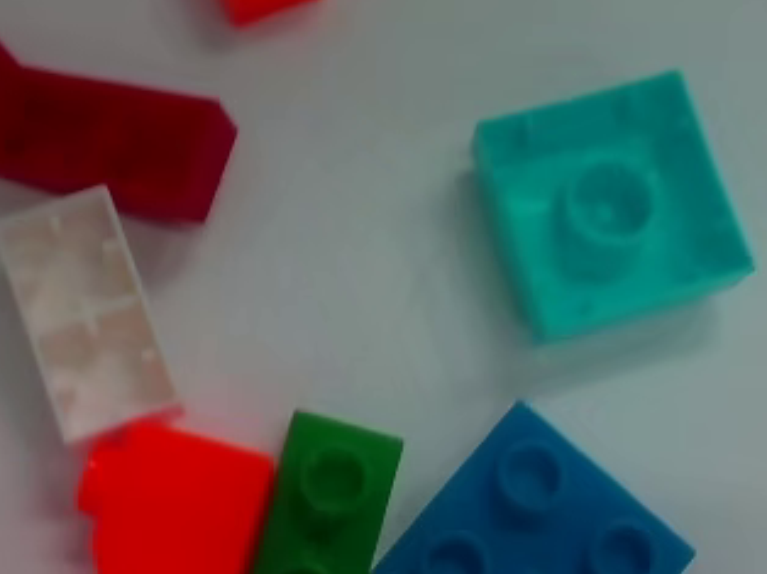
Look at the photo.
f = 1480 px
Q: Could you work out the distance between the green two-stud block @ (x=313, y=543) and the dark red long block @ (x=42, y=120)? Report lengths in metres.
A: 0.069 metres.
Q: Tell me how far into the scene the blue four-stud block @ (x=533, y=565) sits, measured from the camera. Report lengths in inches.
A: 7.6 inches.
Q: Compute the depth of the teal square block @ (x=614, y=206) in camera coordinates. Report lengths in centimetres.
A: 21.3 centimetres.
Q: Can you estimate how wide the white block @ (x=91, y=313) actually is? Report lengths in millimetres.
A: 16 millimetres.
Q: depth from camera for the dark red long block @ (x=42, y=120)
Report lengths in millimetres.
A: 205 millimetres.
